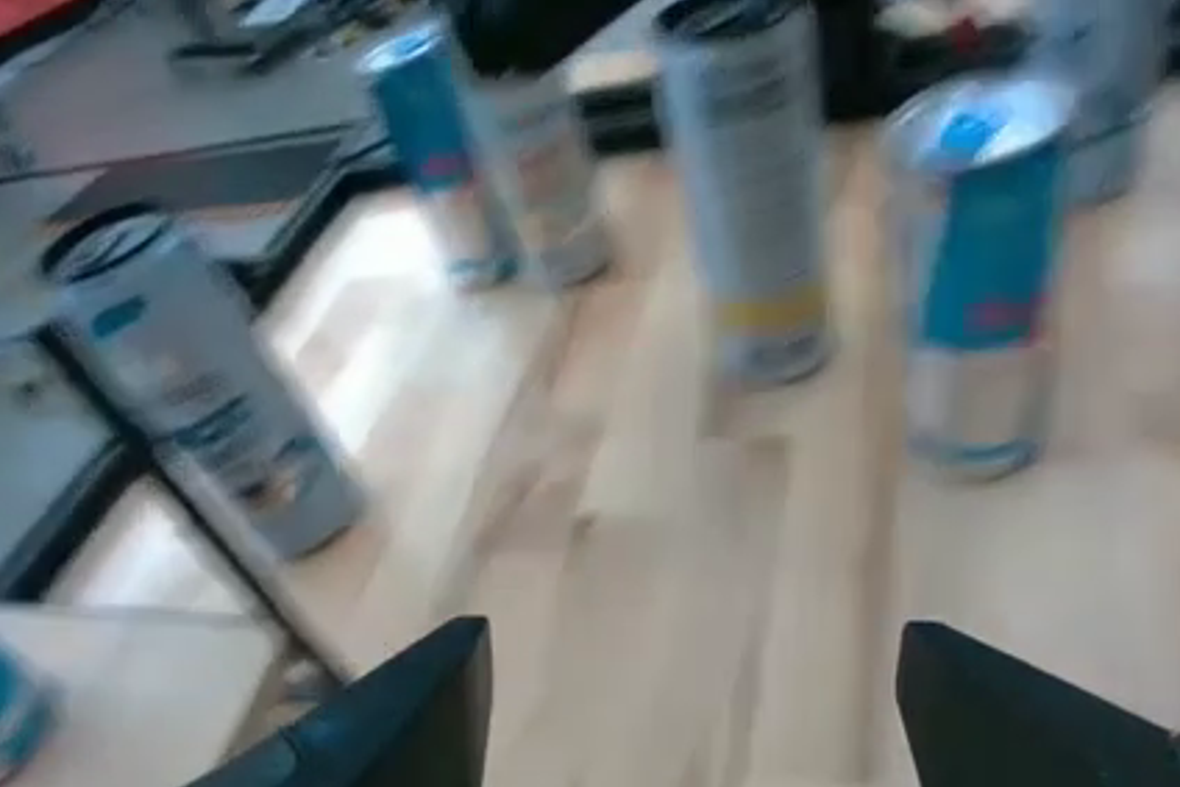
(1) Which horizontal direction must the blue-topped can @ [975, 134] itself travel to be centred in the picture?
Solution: left
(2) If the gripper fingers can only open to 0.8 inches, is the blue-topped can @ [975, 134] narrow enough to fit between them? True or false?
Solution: false
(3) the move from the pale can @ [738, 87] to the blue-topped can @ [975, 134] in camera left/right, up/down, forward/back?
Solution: 2.5 inches to the right / 1.5 inches down / 2.1 inches back
